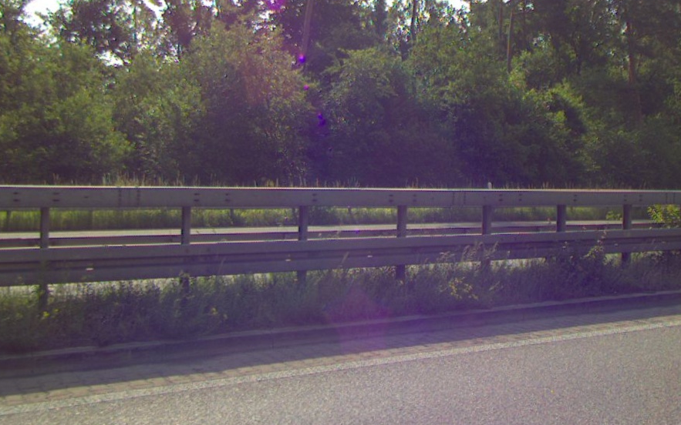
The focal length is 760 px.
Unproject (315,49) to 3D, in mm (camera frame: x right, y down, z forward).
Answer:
(-1507, -9372, 44855)

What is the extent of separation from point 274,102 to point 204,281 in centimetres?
2911

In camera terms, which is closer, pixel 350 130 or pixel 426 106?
pixel 350 130

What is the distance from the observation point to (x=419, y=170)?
38.9 metres

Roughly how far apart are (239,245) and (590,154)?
1816 inches

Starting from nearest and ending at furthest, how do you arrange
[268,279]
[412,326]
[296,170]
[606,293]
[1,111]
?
[412,326] → [268,279] → [606,293] → [1,111] → [296,170]

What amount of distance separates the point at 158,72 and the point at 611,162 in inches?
1130

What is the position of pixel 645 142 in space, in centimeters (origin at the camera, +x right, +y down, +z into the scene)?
(2035, -453, 5063)

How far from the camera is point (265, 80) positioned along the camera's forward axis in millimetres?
36765

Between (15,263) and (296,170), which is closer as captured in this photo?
(15,263)

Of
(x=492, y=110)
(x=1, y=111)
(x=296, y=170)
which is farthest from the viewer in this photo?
(x=492, y=110)

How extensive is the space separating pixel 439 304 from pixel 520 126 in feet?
119

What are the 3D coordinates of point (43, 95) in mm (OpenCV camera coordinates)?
(-12860, -4879, 32638)

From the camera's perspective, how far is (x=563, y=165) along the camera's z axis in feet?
154

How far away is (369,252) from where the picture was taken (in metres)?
8.47

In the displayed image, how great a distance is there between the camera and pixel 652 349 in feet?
22.1

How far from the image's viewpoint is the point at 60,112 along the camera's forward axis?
33.2m

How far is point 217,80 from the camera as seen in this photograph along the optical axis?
36.7 metres

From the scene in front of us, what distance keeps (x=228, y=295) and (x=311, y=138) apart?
29801 millimetres

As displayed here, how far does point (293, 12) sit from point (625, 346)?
148 feet

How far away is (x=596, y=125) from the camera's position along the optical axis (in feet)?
163

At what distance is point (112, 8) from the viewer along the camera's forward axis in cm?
6418

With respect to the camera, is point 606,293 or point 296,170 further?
point 296,170
